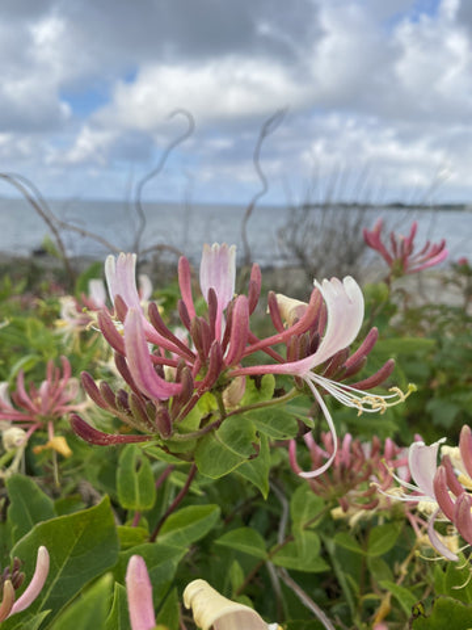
Question: How wide is the curved flower tube at column 329, row 347, so I know how far to open the claw? In centimetres, please. No need to be exact.
Answer: 3cm

Question: How far is the green leaf at column 71, row 553 located from the flower cluster at column 227, row 349?
[A] 13cm
[B] 5cm
[C] 8cm
Answer: B

